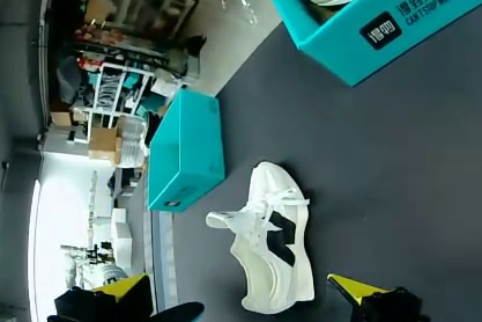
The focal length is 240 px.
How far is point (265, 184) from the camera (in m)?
0.453
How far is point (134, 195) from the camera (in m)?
2.054
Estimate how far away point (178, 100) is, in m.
0.751
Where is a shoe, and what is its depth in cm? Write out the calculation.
Pixel: (267, 228)
Edges: (232, 254), (307, 222)
Size in pixels = sqrt((307 - 232)**2 + (254 - 222)**2) = 82 px
Actual size ~ 14.5 cm
Depth = focal length * actual size / size in pixels = 240 * 14.5 / 82 = 42.4 cm
